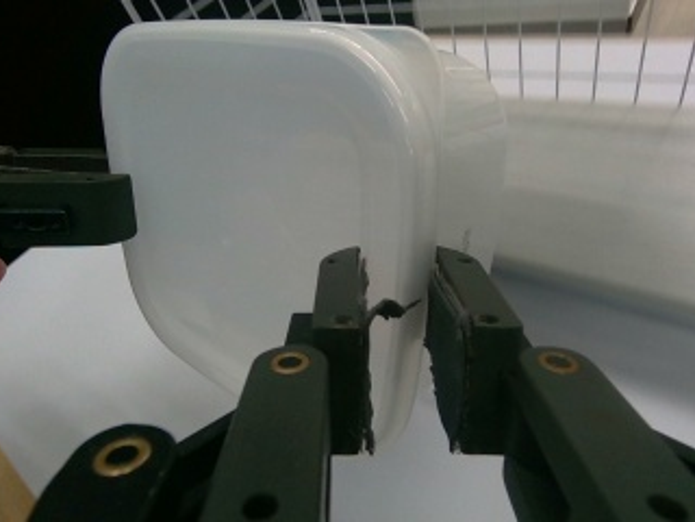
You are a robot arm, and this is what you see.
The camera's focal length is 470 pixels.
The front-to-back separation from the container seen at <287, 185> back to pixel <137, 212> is 43 mm.
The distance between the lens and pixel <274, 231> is 139 mm.
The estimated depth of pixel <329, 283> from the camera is 89 mm.
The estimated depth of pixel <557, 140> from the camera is 309 mm.
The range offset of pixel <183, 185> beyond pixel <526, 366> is 90 mm.
